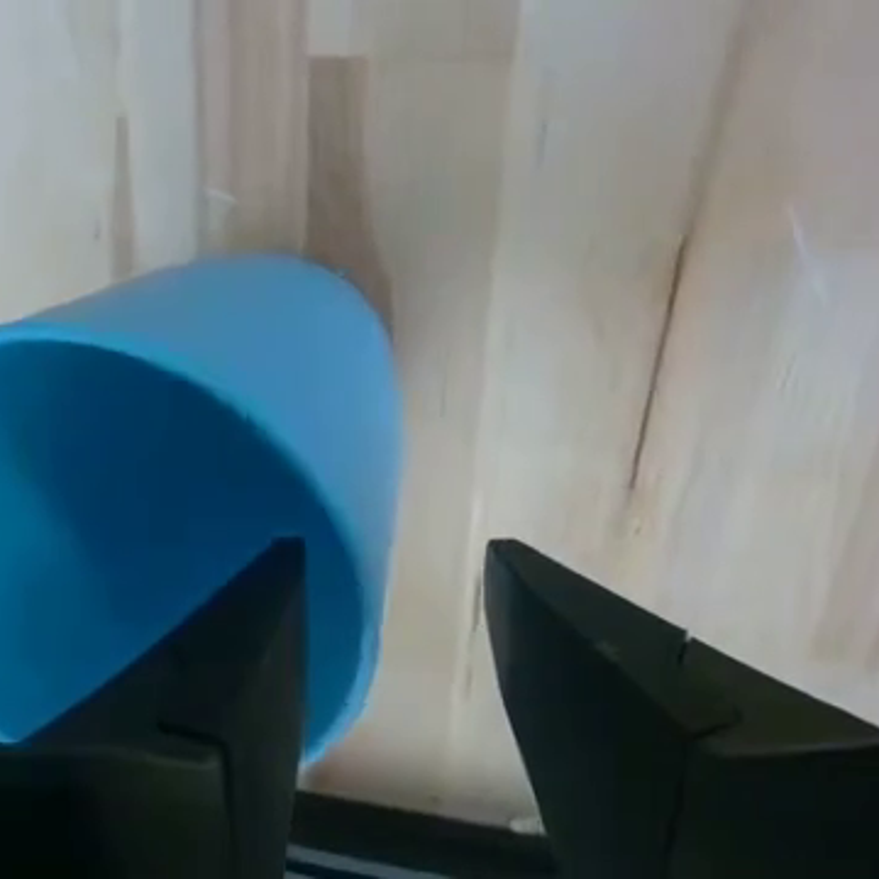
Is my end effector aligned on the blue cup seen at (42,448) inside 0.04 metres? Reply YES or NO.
NO
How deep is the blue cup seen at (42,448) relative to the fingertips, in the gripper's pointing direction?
The blue cup seen at (42,448) is 37 millimetres ahead.
